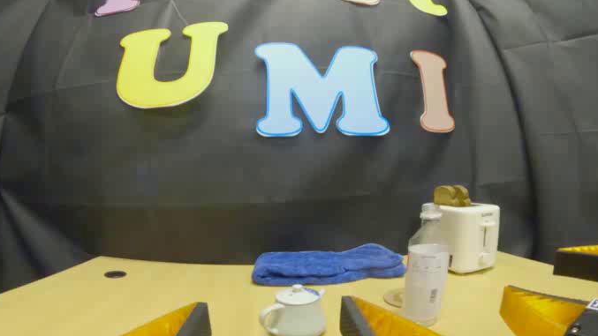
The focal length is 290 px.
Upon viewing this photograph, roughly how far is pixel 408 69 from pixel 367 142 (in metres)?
0.346

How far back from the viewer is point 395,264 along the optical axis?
60.7 centimetres

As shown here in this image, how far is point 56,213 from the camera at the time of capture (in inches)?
24.81

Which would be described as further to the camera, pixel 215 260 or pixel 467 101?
pixel 467 101

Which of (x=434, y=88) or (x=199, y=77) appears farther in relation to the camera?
(x=434, y=88)

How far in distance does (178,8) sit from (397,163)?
0.932 metres

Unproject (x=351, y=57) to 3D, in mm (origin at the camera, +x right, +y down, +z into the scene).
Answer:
(173, -396, 822)

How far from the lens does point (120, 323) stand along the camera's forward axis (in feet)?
1.060

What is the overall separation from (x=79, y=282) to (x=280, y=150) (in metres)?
0.646

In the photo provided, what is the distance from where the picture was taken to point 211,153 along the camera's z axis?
73.3 cm

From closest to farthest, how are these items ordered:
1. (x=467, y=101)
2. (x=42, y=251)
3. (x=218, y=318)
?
1. (x=218, y=318)
2. (x=42, y=251)
3. (x=467, y=101)

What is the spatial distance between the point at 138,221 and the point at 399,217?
0.758m

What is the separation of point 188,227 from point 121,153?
0.312 m

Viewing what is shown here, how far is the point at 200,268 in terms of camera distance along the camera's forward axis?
672 mm

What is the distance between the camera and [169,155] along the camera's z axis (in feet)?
2.342

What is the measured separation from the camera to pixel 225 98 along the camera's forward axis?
75.5cm

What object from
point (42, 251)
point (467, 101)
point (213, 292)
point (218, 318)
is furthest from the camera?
point (467, 101)

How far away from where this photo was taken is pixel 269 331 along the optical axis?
0.339m

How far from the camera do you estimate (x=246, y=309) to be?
0.442 m

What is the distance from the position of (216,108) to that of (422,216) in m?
0.613

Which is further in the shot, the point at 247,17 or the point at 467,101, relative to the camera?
the point at 467,101

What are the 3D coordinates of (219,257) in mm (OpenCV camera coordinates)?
(-215, 278, 715)

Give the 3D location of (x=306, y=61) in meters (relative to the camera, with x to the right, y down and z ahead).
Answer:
(0.030, -0.368, 0.801)
